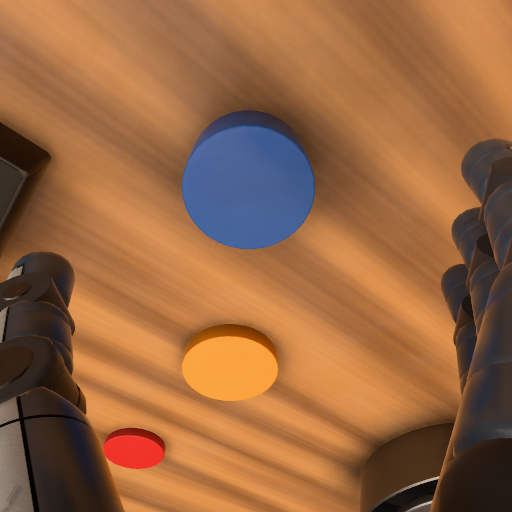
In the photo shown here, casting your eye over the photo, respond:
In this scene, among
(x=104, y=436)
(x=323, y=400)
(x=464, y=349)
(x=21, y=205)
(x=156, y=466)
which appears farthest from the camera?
(x=156, y=466)

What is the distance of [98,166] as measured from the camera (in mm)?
212

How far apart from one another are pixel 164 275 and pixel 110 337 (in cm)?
7.3

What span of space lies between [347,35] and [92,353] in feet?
0.88

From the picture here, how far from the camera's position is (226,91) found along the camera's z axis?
192 mm

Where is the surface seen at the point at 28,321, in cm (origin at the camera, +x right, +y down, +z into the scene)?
(-6.0, 1.7, 10.1)

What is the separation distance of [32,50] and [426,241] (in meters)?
0.24

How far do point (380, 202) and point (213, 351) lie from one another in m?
0.15

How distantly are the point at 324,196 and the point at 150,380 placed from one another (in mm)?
204

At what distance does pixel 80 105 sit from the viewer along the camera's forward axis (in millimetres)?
195

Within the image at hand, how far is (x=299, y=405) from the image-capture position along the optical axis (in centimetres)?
33.2

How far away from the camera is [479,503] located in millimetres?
38

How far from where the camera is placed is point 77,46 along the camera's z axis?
7.10 inches

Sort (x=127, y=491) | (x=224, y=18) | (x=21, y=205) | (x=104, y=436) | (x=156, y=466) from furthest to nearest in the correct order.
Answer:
(x=127, y=491), (x=156, y=466), (x=104, y=436), (x=21, y=205), (x=224, y=18)

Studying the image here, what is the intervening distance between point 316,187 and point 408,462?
0.26 metres

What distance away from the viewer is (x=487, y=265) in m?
0.10

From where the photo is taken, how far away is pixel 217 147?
177 millimetres

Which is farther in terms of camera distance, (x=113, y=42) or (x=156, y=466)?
(x=156, y=466)

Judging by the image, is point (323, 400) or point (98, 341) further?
point (323, 400)

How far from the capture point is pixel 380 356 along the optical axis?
11.78 inches

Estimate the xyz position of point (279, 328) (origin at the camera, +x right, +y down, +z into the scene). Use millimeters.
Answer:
(17, 53, 281)

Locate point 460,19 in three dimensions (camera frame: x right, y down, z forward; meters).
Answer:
(0.094, -0.108, 0.176)

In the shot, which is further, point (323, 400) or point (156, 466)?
point (156, 466)
